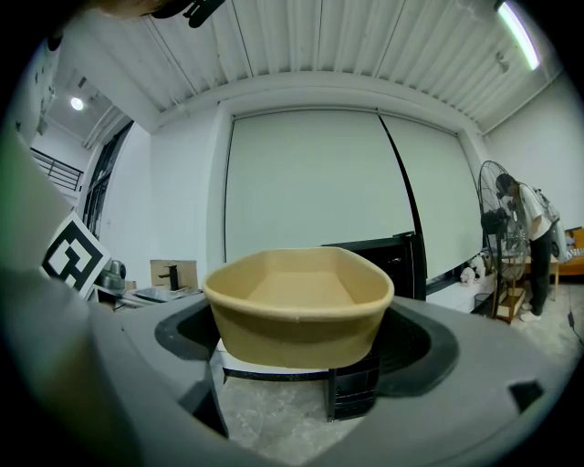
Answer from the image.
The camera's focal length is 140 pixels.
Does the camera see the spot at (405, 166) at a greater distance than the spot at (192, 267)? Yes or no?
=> Yes.
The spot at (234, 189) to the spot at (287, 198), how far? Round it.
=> My estimate is 51 centimeters.
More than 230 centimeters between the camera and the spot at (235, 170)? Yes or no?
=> No.
